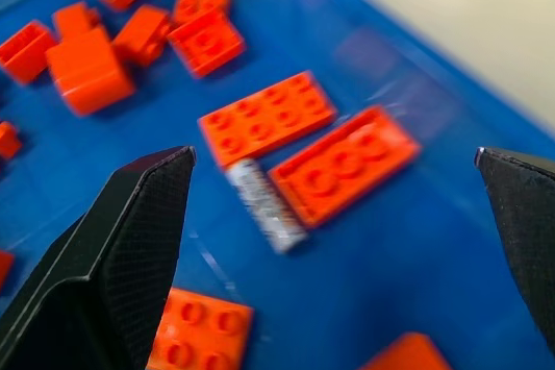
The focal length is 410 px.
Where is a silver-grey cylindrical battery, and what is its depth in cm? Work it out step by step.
Position in the image: (274, 217)
Opposite edges: (235, 162), (293, 245)
Size in pixels = √((293 - 235)² + (245 - 162)²) = 101 px
Physical size ≈ 4.6 cm
Distance from the camera = focal length · physical size / size in pixels = 410 · 4.6 / 101 = 18.7 cm
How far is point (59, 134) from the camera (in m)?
0.219
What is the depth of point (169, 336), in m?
0.156
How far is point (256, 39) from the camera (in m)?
0.239
